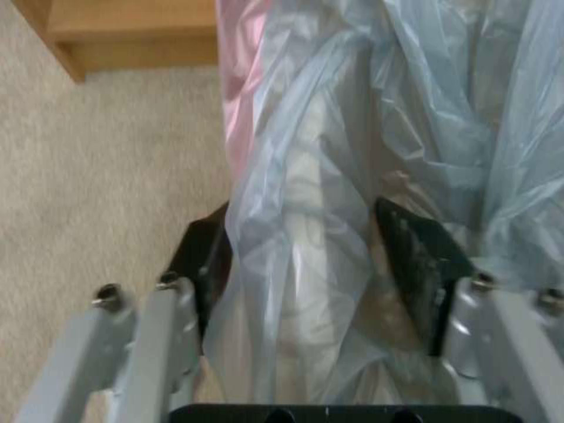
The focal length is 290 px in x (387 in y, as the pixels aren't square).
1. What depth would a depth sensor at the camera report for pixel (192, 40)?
36.7 cm
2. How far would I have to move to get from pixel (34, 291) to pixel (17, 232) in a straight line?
6.3 cm
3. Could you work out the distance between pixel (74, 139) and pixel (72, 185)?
5.1 cm
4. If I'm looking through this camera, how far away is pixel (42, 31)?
34.3 cm
